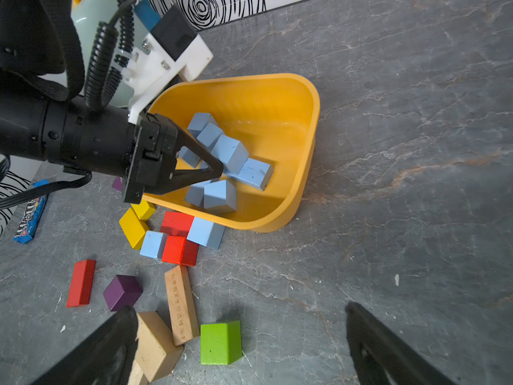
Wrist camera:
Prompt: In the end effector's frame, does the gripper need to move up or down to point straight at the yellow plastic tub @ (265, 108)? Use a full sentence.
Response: For pointing at the yellow plastic tub @ (265, 108), the required vertical shift in the gripper frame is up.

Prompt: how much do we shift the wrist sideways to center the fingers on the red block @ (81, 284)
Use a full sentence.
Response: The lateral shift required before the jaws line up with the red block @ (81, 284) is 23.7 cm left.

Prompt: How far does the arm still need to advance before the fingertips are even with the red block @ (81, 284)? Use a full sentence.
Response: For the fingertips to be even with the red block @ (81, 284), the arm must advance 16.3 cm.

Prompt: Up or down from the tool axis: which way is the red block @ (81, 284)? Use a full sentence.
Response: For pointing at the red block @ (81, 284), the required vertical shift in the gripper's own frame is down.

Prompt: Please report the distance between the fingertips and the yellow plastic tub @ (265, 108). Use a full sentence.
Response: The yellow plastic tub @ (265, 108) sits 24.2 cm from the gripper's fingertips.

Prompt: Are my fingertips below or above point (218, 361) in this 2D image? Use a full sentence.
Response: The fingertips appear above point (218, 361) in the 2D image.

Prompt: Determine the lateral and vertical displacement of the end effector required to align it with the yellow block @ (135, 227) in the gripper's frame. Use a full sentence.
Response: To line the gripper up with the yellow block @ (135, 227) in its own frame, it should move 15.6 cm left and 9.8 cm down.

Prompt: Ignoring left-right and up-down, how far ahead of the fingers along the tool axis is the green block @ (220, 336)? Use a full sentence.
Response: To be level with the green block @ (220, 336), the gripper must still advance 5.9 cm.

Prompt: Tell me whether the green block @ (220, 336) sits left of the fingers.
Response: Yes

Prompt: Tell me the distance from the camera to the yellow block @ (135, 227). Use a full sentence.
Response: In this image, the depth of the yellow block @ (135, 227) is roughly 31.6 cm.

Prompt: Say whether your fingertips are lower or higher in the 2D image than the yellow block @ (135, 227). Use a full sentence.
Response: The fingertips are lower in the 2D image.

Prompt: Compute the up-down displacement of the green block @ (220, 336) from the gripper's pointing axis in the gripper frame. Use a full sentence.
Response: On the wrist cam picture, the green block @ (220, 336) is away from where the fingers aim, vertically, by 11.1 cm down.

